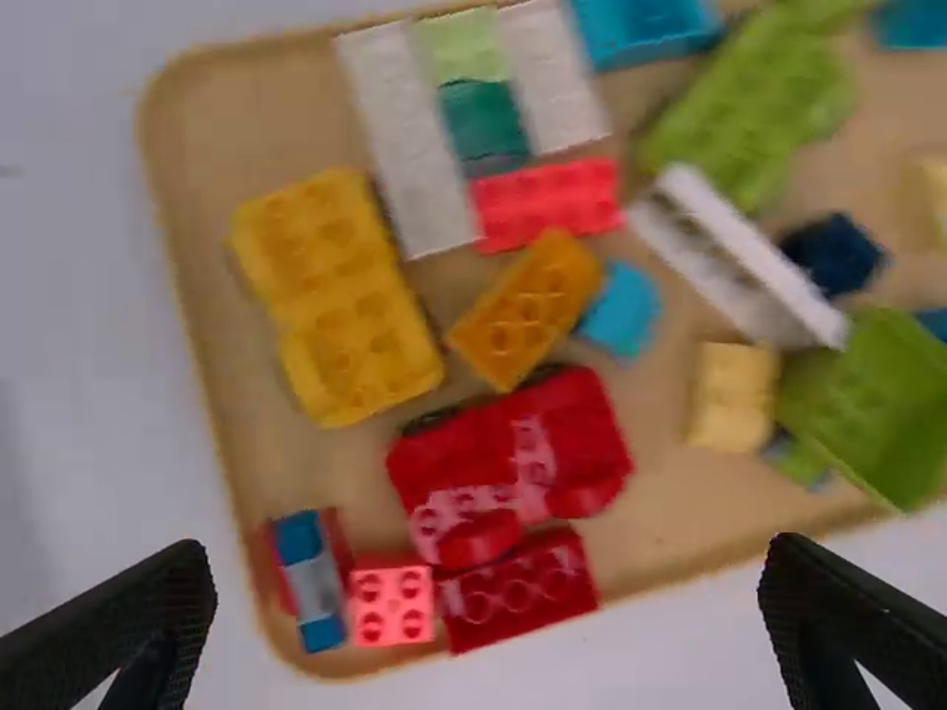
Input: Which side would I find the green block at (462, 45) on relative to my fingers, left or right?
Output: left
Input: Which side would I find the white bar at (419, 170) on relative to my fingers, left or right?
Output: left
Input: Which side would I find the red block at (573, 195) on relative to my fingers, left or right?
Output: right
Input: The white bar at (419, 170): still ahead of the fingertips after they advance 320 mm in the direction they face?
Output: no
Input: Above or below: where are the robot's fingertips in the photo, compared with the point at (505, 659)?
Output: above
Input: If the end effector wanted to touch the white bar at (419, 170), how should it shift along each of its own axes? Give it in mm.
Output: 28 mm left; 39 mm up; 175 mm forward
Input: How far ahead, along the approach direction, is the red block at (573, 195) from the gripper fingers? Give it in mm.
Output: 178 mm
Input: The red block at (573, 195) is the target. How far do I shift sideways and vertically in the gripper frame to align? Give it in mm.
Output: 36 mm right; 28 mm up
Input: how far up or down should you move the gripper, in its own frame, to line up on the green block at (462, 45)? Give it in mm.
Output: 85 mm up
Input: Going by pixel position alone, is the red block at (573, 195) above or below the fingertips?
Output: above
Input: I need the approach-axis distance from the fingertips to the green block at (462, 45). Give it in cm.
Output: 19.9 cm
